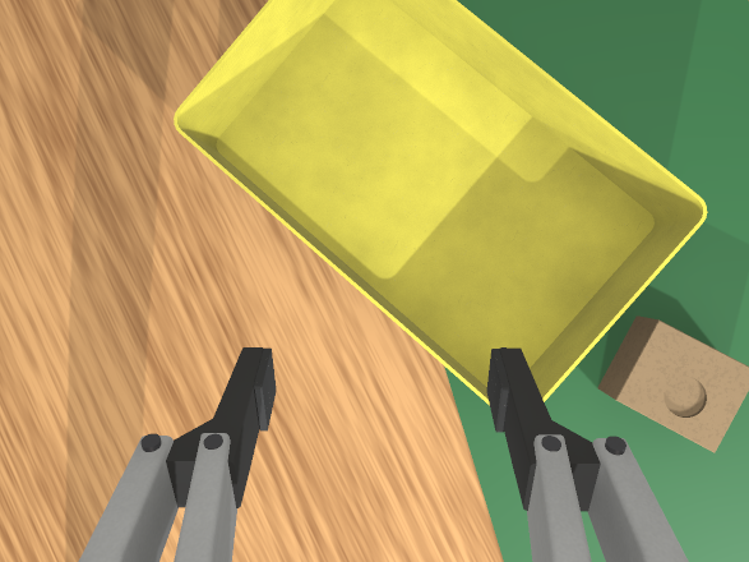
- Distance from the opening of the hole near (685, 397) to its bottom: 3 millimeters
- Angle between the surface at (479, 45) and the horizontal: 90°
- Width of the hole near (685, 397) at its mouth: 26 millimeters
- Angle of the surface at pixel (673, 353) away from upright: 90°
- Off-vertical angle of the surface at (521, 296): 90°
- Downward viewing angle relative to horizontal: 86°
